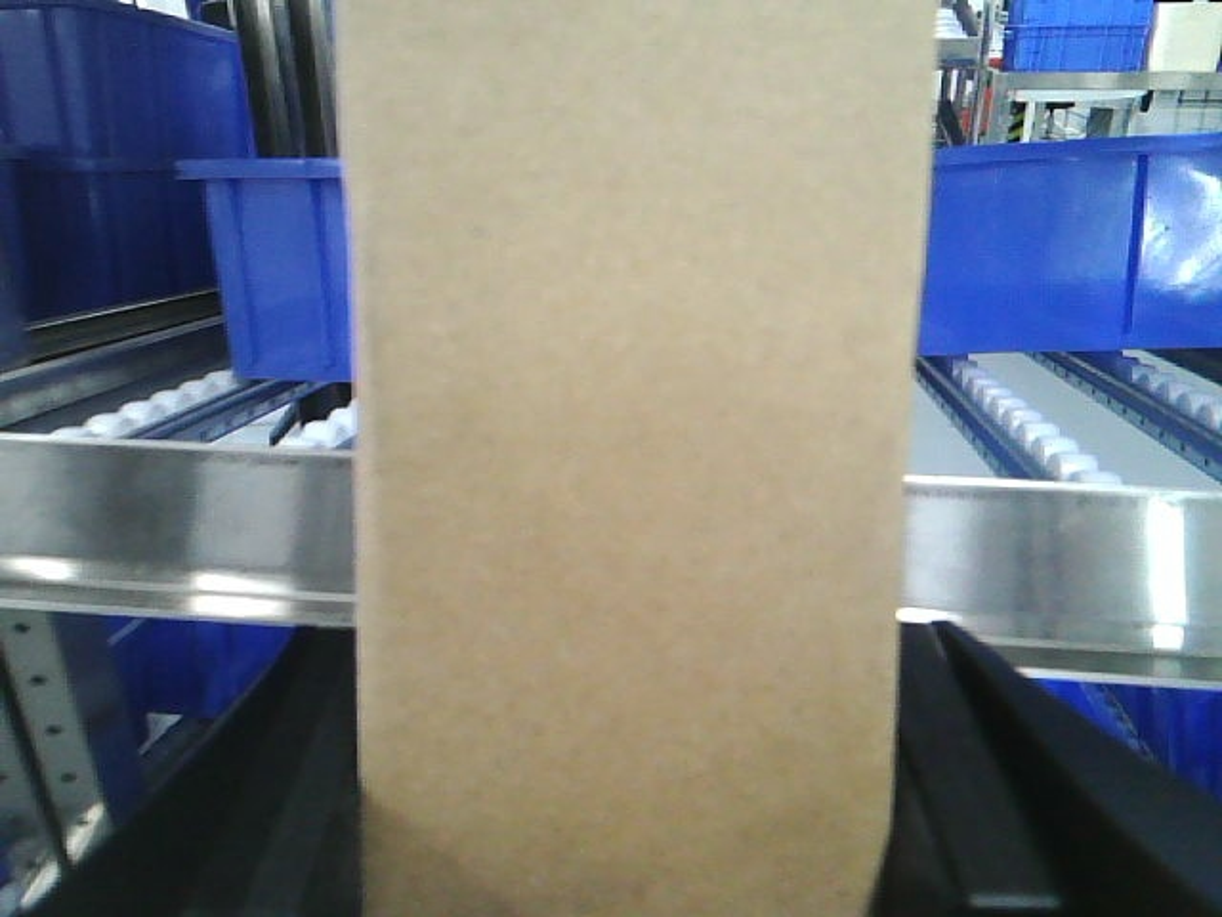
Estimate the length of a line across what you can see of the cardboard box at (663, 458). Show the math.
True span ≈ 4.6 cm
Edges: (356, 458), (904, 458)
Apparent span = 904 − 356 = 548 px
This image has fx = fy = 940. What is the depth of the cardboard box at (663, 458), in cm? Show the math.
Distance from the camera = focal length × true span / apparent span = 940 × 4.6 / 548 = 7.9 cm
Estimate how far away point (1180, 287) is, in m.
0.791
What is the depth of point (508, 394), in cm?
7.6
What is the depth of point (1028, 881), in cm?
7.0
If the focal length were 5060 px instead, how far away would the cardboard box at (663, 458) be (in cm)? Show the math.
Distance from the camera = focal length × true span / apparent span = 5060 × 4.6 / 548 = 42.5 cm
